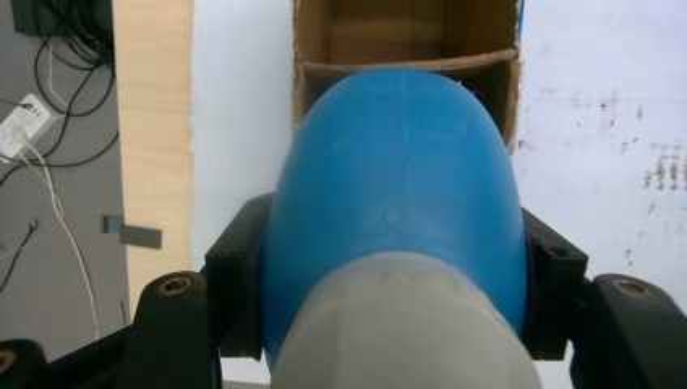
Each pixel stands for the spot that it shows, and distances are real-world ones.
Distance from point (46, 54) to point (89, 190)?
40.5 cm.
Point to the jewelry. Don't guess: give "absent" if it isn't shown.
absent
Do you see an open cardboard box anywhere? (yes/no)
Yes.
